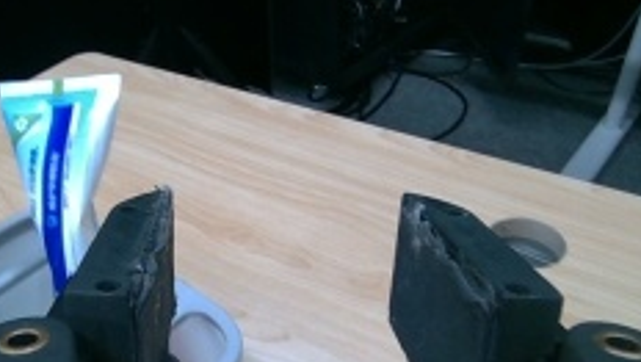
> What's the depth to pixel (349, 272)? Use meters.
0.402 meters
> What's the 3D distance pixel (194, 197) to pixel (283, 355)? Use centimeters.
17.2 centimeters
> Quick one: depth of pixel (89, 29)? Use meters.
1.416 meters
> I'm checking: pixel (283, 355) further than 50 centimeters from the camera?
no
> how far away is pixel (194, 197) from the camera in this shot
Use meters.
0.472 meters
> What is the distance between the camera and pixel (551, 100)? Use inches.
73.9 inches
